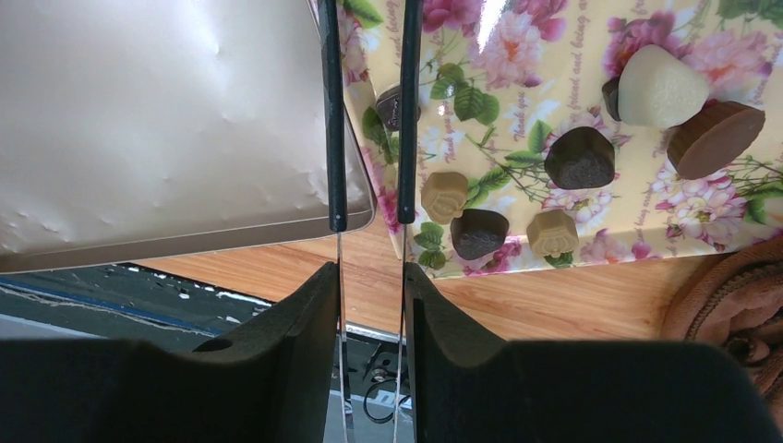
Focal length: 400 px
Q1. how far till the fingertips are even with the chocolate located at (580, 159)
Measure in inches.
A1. 2 inches

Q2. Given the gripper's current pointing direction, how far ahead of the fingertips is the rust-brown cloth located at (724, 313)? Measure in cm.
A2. 3 centimetres

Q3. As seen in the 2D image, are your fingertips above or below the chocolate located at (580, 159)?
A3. below

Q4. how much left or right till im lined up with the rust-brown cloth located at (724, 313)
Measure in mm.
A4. right: 208 millimetres

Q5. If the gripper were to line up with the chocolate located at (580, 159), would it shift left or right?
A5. right

